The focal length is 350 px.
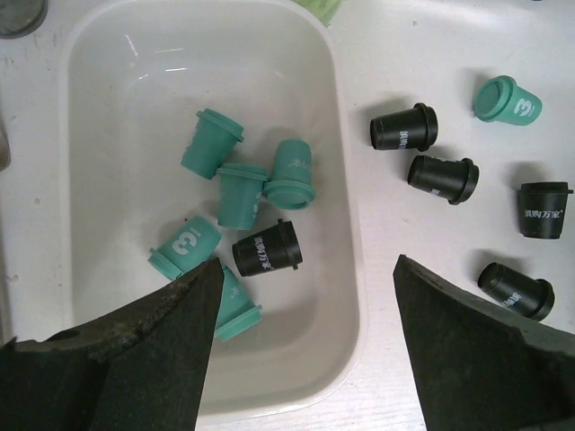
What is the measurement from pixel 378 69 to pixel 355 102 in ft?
0.118

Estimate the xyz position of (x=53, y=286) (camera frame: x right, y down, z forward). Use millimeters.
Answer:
(-161, 48, 238)

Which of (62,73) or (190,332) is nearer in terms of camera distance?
(190,332)

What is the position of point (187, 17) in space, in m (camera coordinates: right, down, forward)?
(-0.064, -0.126, 0.220)

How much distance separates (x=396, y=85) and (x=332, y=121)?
10.1 centimetres

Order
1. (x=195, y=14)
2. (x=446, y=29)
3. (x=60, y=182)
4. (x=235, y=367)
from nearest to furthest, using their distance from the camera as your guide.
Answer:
1. (x=60, y=182)
2. (x=195, y=14)
3. (x=235, y=367)
4. (x=446, y=29)

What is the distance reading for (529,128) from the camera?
0.978 ft

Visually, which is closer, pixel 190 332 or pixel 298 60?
pixel 190 332

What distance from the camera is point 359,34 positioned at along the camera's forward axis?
28.7 centimetres

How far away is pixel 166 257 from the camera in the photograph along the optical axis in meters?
0.222

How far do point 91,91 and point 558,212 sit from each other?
33.9 cm

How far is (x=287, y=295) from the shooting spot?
0.256 metres

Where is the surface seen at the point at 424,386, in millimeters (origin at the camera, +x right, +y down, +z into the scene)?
(43, 53, 109)

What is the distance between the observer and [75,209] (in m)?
0.192

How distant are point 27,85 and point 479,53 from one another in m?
0.358

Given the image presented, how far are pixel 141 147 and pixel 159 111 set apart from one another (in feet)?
0.098

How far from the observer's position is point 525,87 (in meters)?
0.302

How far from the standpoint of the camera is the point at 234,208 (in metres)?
0.233

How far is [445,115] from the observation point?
0.290 meters

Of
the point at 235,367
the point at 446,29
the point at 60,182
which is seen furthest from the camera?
the point at 446,29

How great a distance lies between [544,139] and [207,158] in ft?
0.930

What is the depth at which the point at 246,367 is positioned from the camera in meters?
0.240

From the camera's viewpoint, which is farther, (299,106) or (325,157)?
(299,106)
